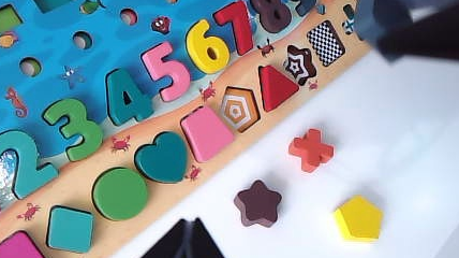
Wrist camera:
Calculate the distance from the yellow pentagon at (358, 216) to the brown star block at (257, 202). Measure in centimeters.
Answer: 8.2 centimeters
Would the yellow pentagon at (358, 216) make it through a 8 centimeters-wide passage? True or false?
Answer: true
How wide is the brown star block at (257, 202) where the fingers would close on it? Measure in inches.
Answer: 1.3 inches
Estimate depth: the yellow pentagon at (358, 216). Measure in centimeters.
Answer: 36.9 centimeters
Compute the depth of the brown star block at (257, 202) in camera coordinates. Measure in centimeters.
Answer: 34.9 centimeters
